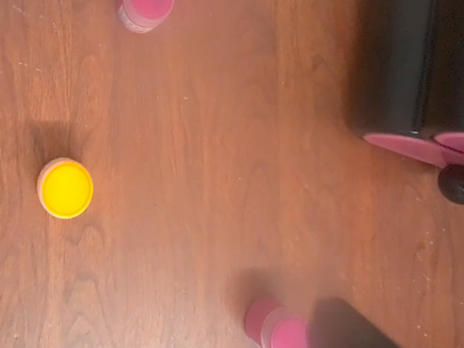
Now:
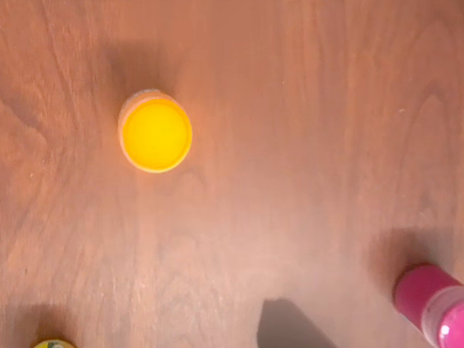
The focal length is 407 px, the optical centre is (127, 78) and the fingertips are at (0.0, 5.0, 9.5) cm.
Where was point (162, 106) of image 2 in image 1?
[72, 167]
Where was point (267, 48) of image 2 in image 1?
[148, 131]
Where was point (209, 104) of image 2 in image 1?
[107, 171]
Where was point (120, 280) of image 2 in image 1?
[31, 322]
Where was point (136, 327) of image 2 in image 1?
out of view
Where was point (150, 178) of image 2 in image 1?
[61, 227]
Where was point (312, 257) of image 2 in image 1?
[184, 294]
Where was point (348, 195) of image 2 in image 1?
[208, 243]
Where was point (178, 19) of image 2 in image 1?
[85, 107]
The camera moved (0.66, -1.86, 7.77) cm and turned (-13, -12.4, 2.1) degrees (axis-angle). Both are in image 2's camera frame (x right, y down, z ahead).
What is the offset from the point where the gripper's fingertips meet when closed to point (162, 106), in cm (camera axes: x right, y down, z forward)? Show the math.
In image 1: (72, 167)
Lens distortion: small, but non-square pixels can throw off triangulation
Estimated depth ≈ 19.0 cm
Right of the camera = (x - centre x) · depth / focal length = (162 - 127) · 19.0 / 407 = 1.6 cm
Down from the camera = (y - centre y) · depth / focal length = (106 - 78) · 19.0 / 407 = 1.3 cm
Offset = (right, down, depth) - fingertips = (1.6, 1.3, 19.0) - (0.0, 5.0, 9.5) = (1.6, -3.7, 9.5) cm
Is that point where the fingertips would close? no
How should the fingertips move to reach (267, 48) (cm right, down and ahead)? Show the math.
In image 1: (148, 131)
Lens distortion: small
Without the rotation = (148, 131) rotated by (13, 12.4, -2.1) degrees = (239, 36)
Parallax in x = 239 - 267 = -28 px
Pixels from centre = 239 - 127 = 112 px
Depth = (focal length · move right - pixels from centre · move ahead) / parallax = (407 · 0.66 - 112 · 7.77) / (-28) = (268.62 - 870.24) / (-28) = -601.62 / (-28) = 21.5 cm
Right of the camera = (x - centre x) · depth / focal length = (267 - 127) · 21.5 / 407 = 7.4 cm
Down from the camera = (y - centre y) · depth / focal length = (48 - 78) · 21.5 / 407 = -1.6 cm
Offset = (right, down, depth) - fingertips = (7.4, -1.6, 21.5) - (0.0, 5.0, 9.5) = (7.4, -6.6, 12.0) cm
Is that point where the fingertips would close? no
